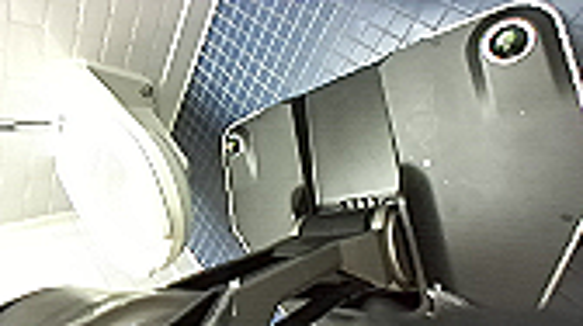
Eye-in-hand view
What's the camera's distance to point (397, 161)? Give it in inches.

~20.4 inches

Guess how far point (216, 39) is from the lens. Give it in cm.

~112.9 centimetres

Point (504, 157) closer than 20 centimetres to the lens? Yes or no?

no

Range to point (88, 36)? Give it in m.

~0.920 metres

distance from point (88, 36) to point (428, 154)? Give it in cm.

~100.9 centimetres

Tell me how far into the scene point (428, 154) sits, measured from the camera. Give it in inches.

~18.5 inches

